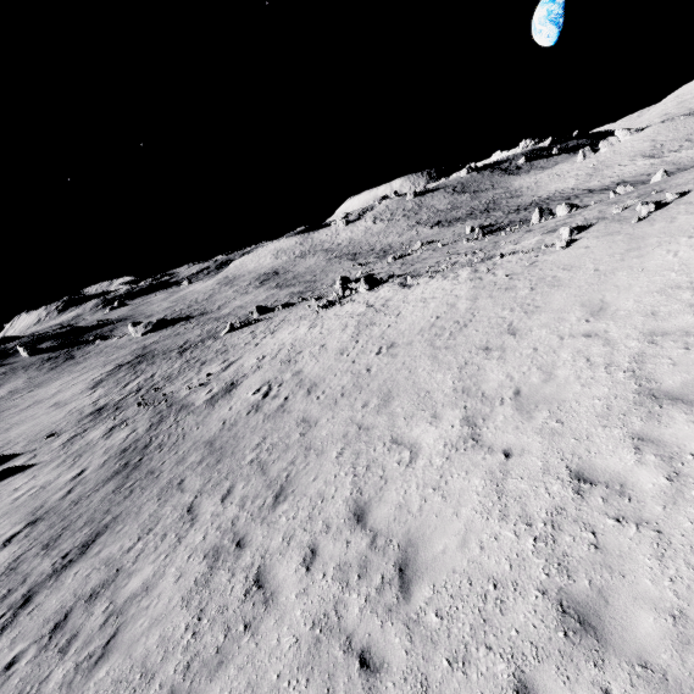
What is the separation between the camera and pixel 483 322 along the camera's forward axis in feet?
43.2

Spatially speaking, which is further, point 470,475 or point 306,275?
point 306,275

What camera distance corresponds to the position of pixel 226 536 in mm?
8659

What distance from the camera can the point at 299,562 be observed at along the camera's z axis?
23.1ft

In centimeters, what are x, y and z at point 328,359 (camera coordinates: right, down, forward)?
(-82, 57, 1749)

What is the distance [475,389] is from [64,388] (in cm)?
4679

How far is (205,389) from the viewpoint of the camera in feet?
70.1

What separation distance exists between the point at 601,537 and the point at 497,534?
53.8 inches

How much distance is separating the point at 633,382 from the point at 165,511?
11.7 m

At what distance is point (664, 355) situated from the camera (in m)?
7.51

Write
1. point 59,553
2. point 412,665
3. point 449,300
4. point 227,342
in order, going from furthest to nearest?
point 227,342 → point 449,300 → point 59,553 → point 412,665

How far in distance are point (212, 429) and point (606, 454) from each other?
13.1 metres

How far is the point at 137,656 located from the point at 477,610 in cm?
589

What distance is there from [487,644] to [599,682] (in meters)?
1.16

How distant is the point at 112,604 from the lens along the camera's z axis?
26.3 feet

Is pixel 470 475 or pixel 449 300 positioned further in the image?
pixel 449 300

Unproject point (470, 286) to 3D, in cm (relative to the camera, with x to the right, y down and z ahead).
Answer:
(557, -273, 1784)

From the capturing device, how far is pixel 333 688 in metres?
4.85

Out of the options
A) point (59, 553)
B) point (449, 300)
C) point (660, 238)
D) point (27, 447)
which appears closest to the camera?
point (59, 553)

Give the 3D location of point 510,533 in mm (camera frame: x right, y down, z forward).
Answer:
(2449, 2805, 5746)

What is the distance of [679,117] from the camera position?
7106cm

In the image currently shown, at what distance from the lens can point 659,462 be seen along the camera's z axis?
18.5 ft

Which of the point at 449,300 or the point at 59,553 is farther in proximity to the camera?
the point at 449,300
